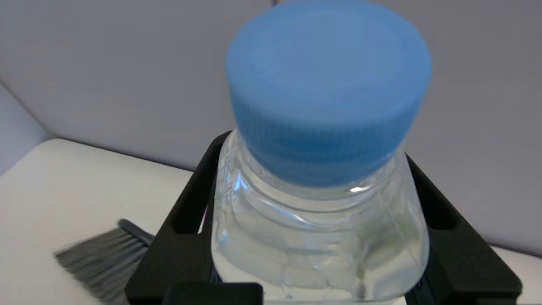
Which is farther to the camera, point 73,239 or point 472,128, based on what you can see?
point 73,239

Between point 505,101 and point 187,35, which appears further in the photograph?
point 187,35

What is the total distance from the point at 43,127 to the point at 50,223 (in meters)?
0.188

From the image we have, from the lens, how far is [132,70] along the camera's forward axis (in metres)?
0.309

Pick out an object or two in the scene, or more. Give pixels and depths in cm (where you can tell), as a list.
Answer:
- black brush (102,259): 27.5 cm
- soda water (321,241)
- light blue cap (329,83)

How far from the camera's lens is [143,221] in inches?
14.23

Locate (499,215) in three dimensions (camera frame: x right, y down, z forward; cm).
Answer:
(22.6, 6.2, 27.6)

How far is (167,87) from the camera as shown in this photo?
30.9 centimetres

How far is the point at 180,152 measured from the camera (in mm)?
390

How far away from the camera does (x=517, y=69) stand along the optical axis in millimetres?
180

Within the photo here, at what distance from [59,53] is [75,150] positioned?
185mm

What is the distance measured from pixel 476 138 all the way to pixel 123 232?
0.333m

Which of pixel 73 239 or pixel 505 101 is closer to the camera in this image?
pixel 505 101

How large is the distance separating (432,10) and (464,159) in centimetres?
13.5

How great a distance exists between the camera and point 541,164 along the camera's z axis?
0.222 m

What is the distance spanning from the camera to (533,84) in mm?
183

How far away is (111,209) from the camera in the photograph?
377 mm

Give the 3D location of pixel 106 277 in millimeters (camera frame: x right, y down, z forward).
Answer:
(-149, 113, 267)
